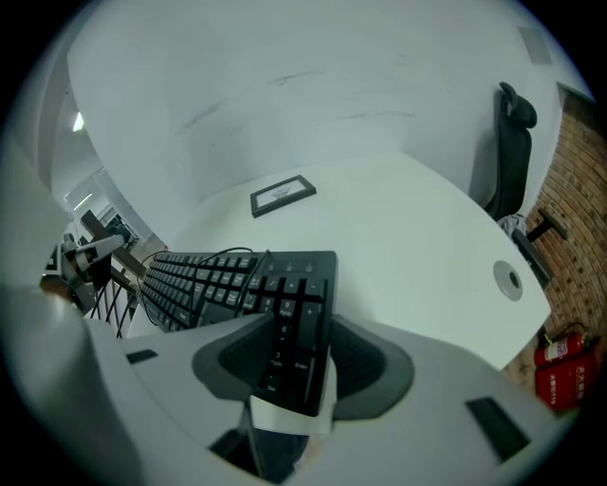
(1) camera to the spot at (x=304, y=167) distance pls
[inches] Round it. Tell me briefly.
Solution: Maybe 18 inches.
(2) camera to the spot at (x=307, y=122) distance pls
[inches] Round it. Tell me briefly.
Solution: Maybe 15 inches.
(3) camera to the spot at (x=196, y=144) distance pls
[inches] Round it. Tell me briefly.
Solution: Maybe 15 inches.
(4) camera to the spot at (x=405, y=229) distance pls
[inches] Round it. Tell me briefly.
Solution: Maybe 8 inches.
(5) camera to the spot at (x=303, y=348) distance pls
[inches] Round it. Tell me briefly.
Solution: Maybe 4 inches.
